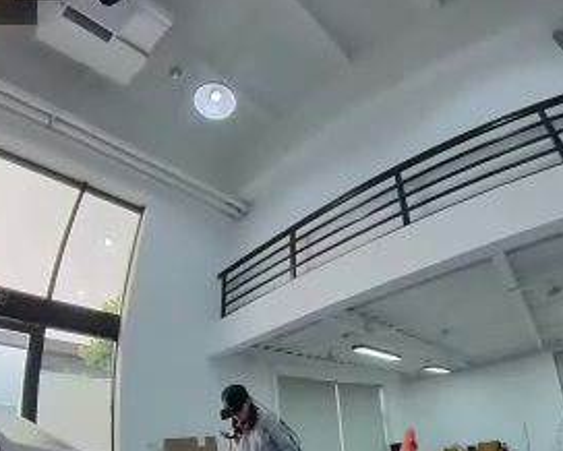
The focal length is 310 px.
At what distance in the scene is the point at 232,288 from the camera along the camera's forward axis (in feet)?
14.621

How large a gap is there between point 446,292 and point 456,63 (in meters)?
2.670

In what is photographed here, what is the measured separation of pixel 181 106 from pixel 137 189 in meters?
1.275

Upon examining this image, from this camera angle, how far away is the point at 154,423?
10.589 feet

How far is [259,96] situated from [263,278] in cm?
257.7

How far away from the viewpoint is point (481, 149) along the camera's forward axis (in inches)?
99.05

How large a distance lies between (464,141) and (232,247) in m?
3.546

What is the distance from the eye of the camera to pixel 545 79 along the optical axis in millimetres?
2454

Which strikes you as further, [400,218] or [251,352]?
[251,352]

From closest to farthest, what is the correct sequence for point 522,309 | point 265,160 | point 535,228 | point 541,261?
point 535,228 < point 541,261 < point 522,309 < point 265,160

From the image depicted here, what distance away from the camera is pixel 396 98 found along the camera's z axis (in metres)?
3.657

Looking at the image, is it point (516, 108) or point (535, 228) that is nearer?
point (535, 228)

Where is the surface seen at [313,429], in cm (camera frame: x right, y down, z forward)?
(33.4, 329.0, 449.4)

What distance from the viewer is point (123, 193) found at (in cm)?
457.9

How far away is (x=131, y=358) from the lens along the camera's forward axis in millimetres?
3534

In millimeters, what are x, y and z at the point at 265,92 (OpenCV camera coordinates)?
(-278, -1869, 4722)

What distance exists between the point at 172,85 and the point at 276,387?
4.465m

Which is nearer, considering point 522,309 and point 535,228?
point 535,228

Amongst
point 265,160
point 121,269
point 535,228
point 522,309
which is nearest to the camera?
point 535,228

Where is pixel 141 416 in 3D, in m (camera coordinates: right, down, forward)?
(-1.721, 1.957, 3.208)

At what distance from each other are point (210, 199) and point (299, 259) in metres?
2.102

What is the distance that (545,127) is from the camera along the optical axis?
214.5 cm

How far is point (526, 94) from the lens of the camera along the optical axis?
2525mm
